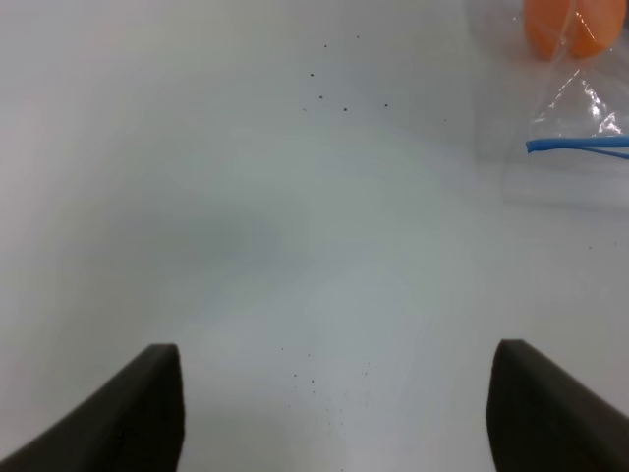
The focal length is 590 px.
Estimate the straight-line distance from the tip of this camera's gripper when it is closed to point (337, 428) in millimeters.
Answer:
239

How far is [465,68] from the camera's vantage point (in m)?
0.500

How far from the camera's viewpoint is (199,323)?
0.378 metres

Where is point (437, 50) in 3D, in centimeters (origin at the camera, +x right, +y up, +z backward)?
(10.0, 16.1, -51.0)

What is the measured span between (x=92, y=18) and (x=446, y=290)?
37.6cm

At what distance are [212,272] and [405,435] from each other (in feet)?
0.522

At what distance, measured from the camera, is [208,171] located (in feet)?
1.437

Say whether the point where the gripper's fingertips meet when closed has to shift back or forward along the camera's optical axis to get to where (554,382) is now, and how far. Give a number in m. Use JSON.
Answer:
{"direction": "back", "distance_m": 0.022}

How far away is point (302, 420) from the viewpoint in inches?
13.78

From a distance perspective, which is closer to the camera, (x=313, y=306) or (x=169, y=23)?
(x=313, y=306)

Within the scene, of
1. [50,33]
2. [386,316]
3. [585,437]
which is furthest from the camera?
[50,33]

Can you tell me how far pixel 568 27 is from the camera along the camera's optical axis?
0.500 metres

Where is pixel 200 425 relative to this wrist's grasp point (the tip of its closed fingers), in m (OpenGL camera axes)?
(-0.072, -0.077, -0.223)

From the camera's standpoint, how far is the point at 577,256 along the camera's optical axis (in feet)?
1.360

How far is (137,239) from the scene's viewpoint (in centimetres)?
40.7

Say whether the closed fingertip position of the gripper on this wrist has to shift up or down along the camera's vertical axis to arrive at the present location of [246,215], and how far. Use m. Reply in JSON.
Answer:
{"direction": "up", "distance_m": 0.047}

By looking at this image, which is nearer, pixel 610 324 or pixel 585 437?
pixel 585 437

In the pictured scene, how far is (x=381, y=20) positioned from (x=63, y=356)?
1.225 ft

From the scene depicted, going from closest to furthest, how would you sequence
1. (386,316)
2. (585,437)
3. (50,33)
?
(585,437), (386,316), (50,33)

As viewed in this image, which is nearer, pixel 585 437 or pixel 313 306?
pixel 585 437

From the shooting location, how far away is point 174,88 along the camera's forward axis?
0.477m

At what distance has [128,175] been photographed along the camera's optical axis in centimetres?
43.3

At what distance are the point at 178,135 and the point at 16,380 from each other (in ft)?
0.666

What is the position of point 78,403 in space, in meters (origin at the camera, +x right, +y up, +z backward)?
(-0.141, -0.095, -0.351)

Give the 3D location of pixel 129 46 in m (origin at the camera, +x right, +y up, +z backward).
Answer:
(-0.158, 0.160, -0.499)

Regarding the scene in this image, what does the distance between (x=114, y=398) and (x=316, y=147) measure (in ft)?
1.215

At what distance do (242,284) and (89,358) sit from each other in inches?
4.01
